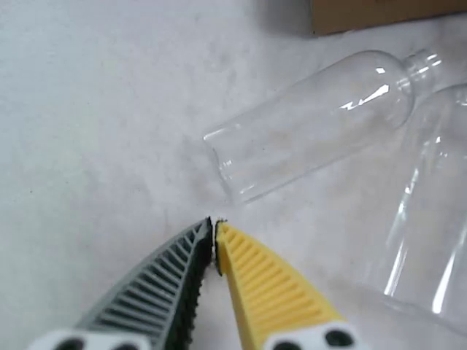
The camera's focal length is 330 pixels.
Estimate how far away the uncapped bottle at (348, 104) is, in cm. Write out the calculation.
Actual span ≈ 13.6 cm
Edge pixels: (218, 170), (458, 50)
Apparent span = √((458 - 218)² + (170 - 50)²) = 268 px
Distance from the camera = focal length · actual span / apparent span = 330 · 13.6 / 268 = 16.7 cm
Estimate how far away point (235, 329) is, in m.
0.151
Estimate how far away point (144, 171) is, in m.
0.195
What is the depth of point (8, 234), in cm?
20.8
